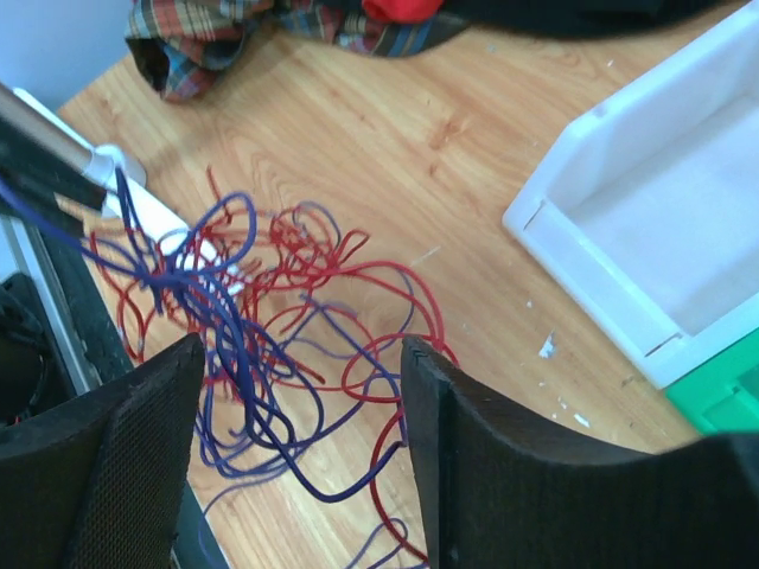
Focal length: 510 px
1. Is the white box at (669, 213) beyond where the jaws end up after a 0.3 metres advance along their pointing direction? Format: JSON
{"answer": false}
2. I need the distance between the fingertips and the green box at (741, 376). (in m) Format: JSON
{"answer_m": 0.196}
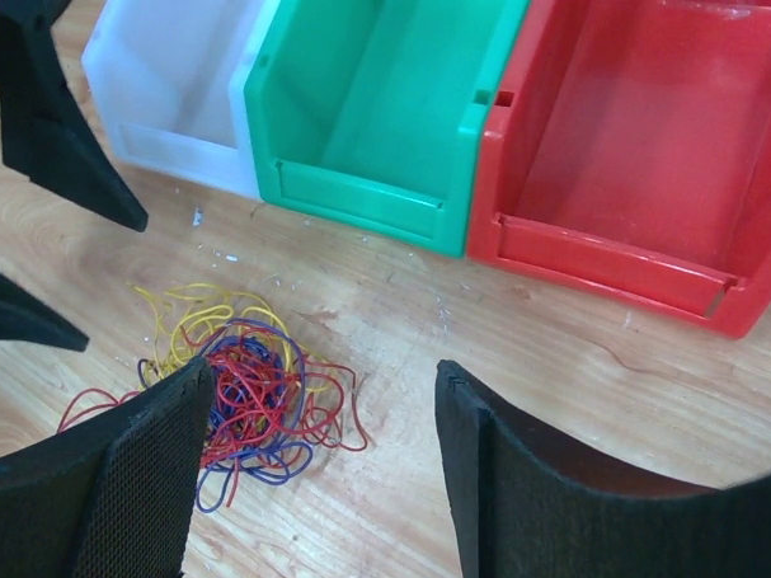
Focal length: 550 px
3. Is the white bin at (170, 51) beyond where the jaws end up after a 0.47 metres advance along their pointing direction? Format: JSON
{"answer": false}
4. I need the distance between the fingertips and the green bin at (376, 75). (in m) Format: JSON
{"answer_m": 0.245}
